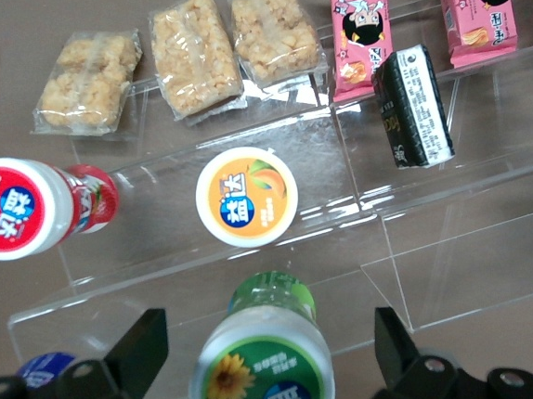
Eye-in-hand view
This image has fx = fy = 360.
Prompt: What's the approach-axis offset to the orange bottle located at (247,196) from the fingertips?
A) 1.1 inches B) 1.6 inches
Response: B) 1.6 inches

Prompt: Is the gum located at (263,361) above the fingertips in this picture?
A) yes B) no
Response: B) no

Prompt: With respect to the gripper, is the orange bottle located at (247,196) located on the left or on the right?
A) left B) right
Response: A) left

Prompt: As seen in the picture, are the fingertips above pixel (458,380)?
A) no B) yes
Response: B) yes

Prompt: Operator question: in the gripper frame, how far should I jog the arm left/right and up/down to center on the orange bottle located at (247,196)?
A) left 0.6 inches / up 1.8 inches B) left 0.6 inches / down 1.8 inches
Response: A) left 0.6 inches / up 1.8 inches

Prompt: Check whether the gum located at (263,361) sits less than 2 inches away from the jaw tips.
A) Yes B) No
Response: A) Yes

